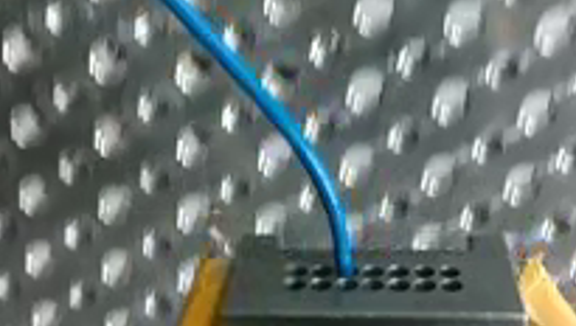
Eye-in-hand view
<question>Say the depth of the spot at pixel (18, 198).</question>
<answer>about 0.22 meters</answer>
<question>how about the spot at pixel (130, 290), is it farther than 0.3 meters from the camera</question>
<answer>nope</answer>
<question>Please determine how far apart the spot at pixel (428, 214) and the spot at pixel (96, 21) are.</question>
<answer>about 0.09 meters</answer>
<question>camera to the spot at pixel (375, 133) distance pls</question>
<answer>about 0.20 meters</answer>
<question>How far away does the spot at pixel (96, 21) sit from the point where this was shot?</question>
<answer>about 0.20 meters</answer>
